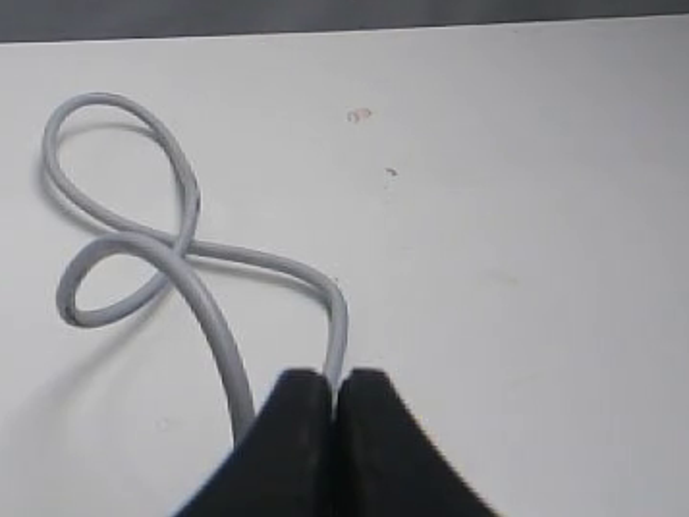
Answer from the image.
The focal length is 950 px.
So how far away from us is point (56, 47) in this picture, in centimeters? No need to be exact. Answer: 66 cm
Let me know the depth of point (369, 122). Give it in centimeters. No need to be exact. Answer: 57 cm
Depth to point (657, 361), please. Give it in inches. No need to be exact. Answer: 16 in
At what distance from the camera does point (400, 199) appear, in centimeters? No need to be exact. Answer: 50 cm
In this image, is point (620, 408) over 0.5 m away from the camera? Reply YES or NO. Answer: NO
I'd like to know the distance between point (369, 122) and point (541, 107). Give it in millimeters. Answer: 106 mm
